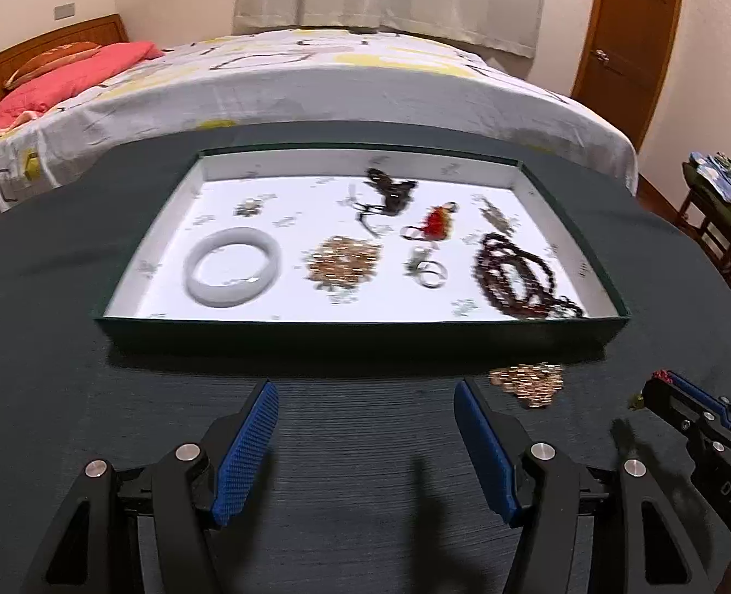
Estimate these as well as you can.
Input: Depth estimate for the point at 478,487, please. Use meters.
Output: 0.136m
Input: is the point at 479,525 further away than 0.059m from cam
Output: Yes
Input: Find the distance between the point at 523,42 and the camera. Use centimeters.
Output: 135.4cm
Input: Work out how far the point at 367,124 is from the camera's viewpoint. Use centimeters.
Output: 47.2cm
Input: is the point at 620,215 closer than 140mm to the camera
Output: No
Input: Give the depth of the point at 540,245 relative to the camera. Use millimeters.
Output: 266mm
